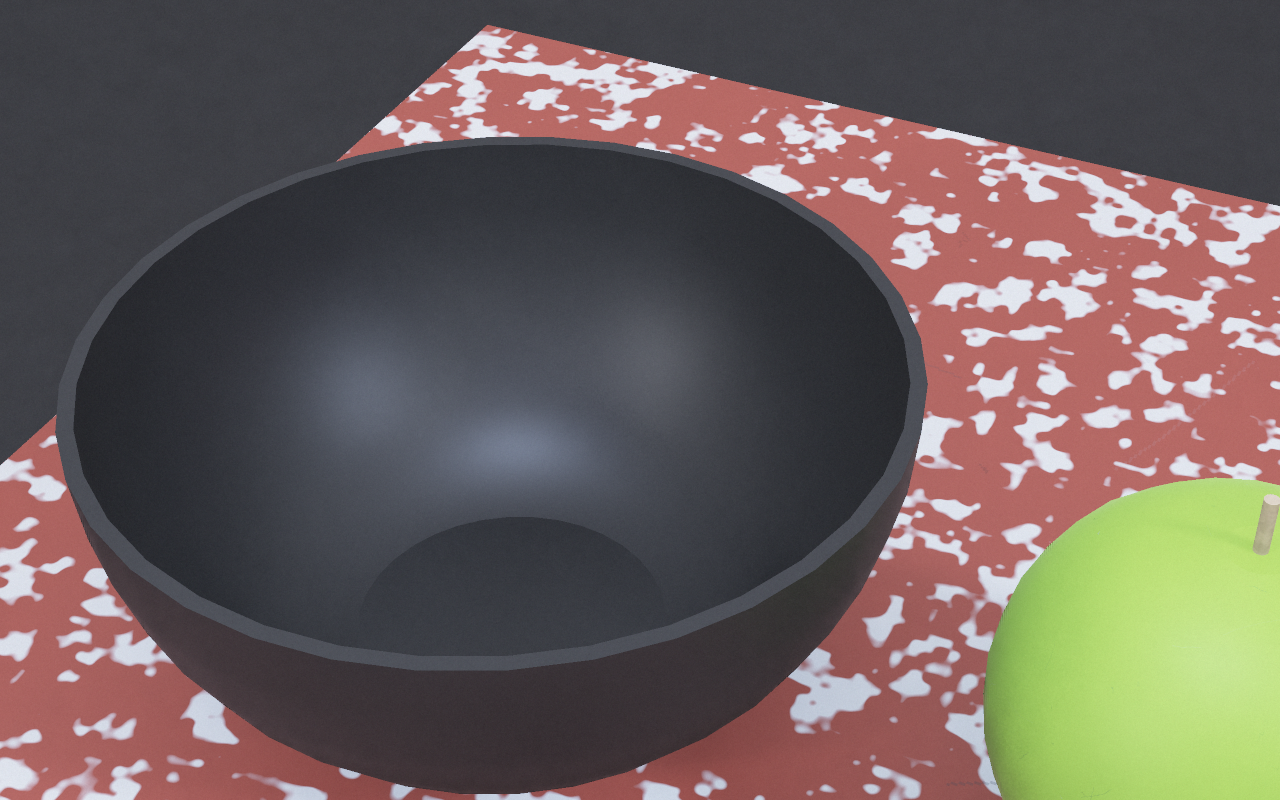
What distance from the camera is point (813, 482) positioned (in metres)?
0.41

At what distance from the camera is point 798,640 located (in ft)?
1.12

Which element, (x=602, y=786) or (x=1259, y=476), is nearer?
(x=602, y=786)

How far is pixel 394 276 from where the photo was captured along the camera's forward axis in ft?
1.44

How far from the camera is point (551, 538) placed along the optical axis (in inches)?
16.90

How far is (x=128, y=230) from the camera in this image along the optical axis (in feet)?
7.27

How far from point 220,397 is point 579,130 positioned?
0.17m

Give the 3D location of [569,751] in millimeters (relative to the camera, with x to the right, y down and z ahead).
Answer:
(-11, 55, 333)

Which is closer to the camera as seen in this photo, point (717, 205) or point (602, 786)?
point (602, 786)

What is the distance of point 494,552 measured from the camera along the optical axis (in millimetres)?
426

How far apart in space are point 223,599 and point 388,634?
33 millimetres

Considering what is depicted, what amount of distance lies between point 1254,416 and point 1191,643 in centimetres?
16.1

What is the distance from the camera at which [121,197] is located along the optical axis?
226.7 cm

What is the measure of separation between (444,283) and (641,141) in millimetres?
130

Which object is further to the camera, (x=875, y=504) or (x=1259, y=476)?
(x=1259, y=476)

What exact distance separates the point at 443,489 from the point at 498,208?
2.32 inches

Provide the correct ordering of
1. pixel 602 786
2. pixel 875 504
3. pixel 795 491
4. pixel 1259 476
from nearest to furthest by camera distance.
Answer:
pixel 875 504 → pixel 602 786 → pixel 795 491 → pixel 1259 476

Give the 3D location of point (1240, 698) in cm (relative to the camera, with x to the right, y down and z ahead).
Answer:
(8.8, 4.4, 31.0)

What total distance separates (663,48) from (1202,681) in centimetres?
224.4

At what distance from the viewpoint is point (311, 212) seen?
42.4 centimetres

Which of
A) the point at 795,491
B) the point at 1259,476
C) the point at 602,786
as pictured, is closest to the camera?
the point at 602,786

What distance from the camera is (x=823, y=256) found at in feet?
1.33

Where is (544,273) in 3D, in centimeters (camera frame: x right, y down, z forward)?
(-2.0, -2.6, 44.2)
